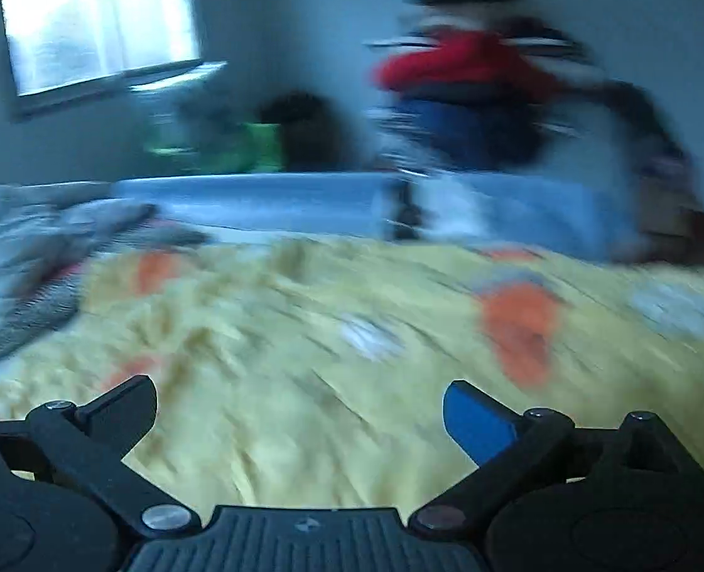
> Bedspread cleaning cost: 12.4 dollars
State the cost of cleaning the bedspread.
12.4 dollars
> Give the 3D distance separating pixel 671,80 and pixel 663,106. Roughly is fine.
I get 135 mm.
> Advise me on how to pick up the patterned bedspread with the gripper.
Pinch a loose fold of the fabric between the jaws and lift slowly so that it doesn't snag.
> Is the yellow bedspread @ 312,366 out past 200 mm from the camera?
yep
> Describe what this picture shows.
A blurry view over a black gripper shows a yellow bedspread with orange and white patches, with a window and a pile of what look like clothes in the background.
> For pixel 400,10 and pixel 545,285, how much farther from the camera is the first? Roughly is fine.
Something like 1606 mm.
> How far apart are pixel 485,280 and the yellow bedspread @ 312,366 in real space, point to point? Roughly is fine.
~226 mm
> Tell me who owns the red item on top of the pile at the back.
I can't tell who owns it from the photo.
